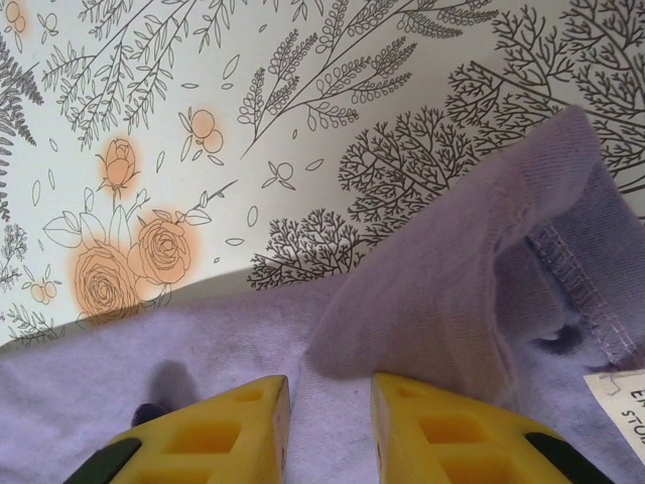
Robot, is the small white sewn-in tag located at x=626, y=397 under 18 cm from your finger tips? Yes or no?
Yes
